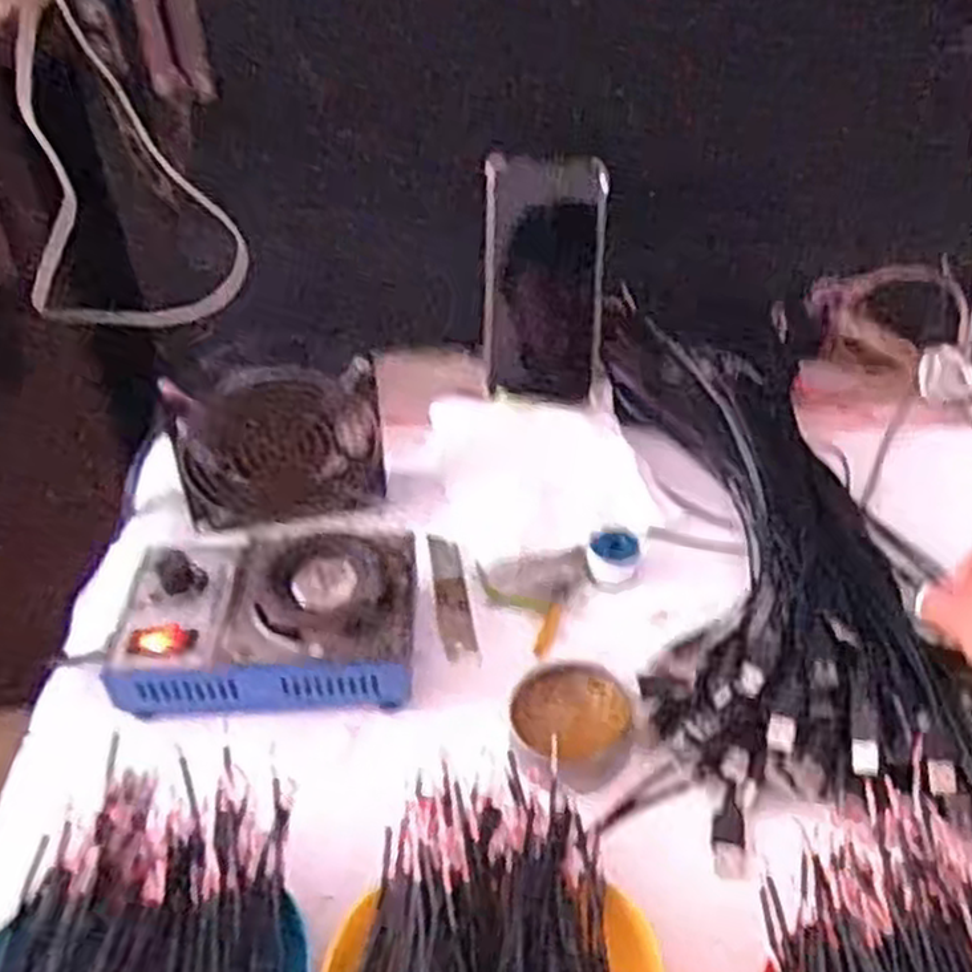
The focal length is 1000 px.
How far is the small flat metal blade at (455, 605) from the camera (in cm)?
59.7
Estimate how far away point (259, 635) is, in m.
0.506
